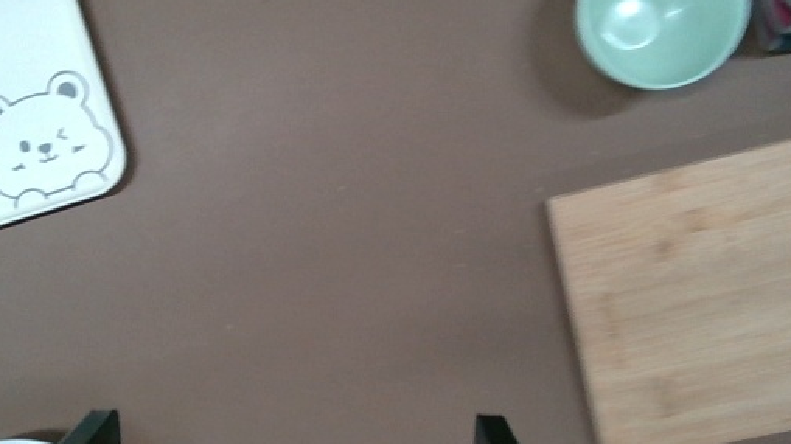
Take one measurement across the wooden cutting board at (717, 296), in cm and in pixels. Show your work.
Physical span ≈ 23.8 cm
Opposite edges: (690, 164), (747, 436)
Apparent span = sqrt((747 - 690)^2 + (436 - 164)^2) = 278 px
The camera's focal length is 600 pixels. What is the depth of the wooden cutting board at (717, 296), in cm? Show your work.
Depth = focal length * physical span / apparent span = 600 * 23.8 / 278 = 51.4 cm
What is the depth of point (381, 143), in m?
0.517
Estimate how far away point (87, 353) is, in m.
0.549
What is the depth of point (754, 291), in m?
0.494
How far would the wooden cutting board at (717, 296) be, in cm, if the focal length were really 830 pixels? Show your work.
Depth = focal length * physical span / apparent span = 830 * 23.8 / 278 = 71.1 cm
